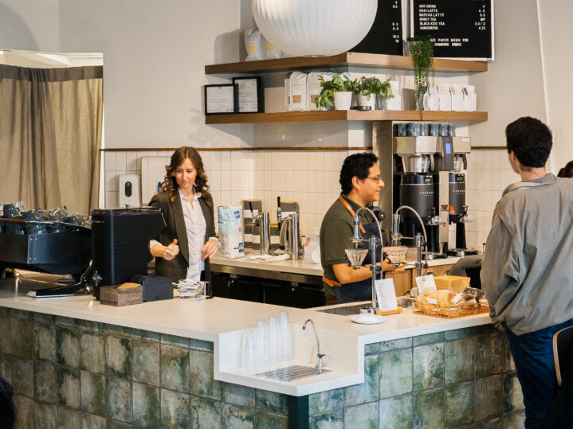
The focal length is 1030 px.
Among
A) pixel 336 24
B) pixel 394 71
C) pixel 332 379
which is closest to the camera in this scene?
pixel 332 379

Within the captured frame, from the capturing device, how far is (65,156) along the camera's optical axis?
7.78 m

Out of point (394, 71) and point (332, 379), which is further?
point (394, 71)

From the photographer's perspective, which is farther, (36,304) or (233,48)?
(233,48)

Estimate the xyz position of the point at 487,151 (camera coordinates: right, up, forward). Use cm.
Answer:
(140, 44, 717)

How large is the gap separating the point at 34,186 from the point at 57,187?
18 cm

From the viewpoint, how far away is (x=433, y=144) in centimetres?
676

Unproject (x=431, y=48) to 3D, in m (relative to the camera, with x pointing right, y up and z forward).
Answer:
(0.95, 1.09, 6.72)

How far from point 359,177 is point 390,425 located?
4.32 feet

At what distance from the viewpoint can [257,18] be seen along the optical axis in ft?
16.0

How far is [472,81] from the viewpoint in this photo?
23.8 feet

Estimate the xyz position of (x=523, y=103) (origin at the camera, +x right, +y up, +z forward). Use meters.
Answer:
(1.61, 0.76, 6.94)

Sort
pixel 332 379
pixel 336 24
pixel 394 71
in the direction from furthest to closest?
pixel 394 71, pixel 336 24, pixel 332 379

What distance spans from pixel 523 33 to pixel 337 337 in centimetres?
356

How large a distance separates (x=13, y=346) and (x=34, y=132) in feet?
9.73

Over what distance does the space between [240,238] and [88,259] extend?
6.61 feet

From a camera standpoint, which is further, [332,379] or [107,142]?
[107,142]

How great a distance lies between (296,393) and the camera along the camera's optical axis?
384 centimetres

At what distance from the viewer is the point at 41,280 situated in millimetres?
5706

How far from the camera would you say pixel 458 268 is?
6104mm

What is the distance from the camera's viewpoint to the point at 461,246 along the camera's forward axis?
7066 millimetres

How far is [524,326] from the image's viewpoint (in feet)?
13.9

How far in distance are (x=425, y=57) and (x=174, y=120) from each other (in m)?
1.85
